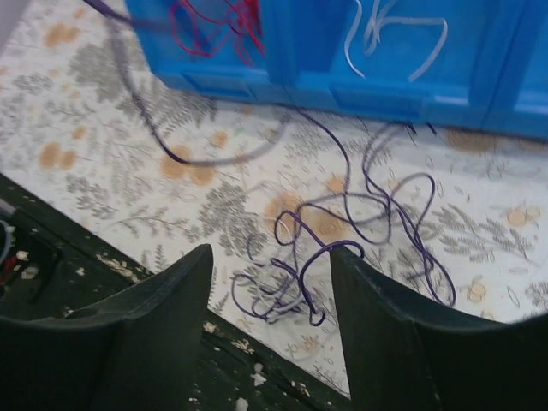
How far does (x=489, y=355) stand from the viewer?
0.045 metres

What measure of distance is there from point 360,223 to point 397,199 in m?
0.036

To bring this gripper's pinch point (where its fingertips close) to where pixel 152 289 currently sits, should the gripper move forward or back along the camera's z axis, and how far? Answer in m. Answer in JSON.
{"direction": "back", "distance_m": 0.057}

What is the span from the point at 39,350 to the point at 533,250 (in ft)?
0.942

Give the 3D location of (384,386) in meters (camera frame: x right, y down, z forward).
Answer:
(0.025, 0.041, 0.077)

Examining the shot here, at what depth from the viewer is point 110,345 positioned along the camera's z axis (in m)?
0.058

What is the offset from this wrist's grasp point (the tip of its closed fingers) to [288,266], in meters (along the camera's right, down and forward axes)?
(0.014, 0.031, 0.146)

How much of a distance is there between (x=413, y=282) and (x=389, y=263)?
23mm

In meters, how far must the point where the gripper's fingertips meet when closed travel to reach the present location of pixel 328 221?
0.152

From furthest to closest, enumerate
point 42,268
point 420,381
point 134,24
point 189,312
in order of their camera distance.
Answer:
point 42,268, point 134,24, point 189,312, point 420,381

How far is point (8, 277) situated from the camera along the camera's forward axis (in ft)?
1.363

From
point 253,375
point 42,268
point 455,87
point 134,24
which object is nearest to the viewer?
point 455,87

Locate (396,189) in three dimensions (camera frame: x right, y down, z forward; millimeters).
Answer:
(101, -16, 280)

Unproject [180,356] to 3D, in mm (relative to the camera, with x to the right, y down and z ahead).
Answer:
(-28, 43, 98)

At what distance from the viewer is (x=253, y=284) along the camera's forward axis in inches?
11.93

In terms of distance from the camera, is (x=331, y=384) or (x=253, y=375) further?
(x=253, y=375)

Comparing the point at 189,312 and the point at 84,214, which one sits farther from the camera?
the point at 84,214

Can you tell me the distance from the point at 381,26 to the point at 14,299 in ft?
1.693

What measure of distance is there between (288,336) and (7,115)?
1.804 ft

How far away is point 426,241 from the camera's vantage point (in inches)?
10.28

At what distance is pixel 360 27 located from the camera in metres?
0.326

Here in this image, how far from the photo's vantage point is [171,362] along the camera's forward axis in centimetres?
9.0

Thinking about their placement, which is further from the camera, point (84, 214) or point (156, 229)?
point (84, 214)

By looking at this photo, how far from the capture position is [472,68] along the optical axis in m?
0.280

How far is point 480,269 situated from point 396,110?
13.5cm

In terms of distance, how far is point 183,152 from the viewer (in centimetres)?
37.1

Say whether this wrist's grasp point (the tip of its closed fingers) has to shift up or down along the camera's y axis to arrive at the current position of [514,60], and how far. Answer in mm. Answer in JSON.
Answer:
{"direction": "up", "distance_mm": 106}
